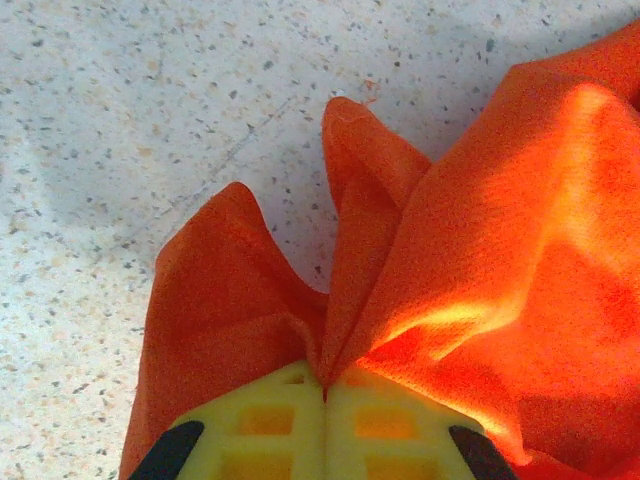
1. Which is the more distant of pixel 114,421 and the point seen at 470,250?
Pixel 114,421.
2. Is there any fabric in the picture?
Yes, there is a piece of fabric in view.
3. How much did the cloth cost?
The photo can't tell me that.
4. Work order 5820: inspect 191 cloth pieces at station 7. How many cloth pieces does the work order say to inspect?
The work order says to inspect 191 cloth pieces.
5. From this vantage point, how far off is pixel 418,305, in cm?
10.2 cm.
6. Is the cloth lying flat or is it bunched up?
Bunched up and creased
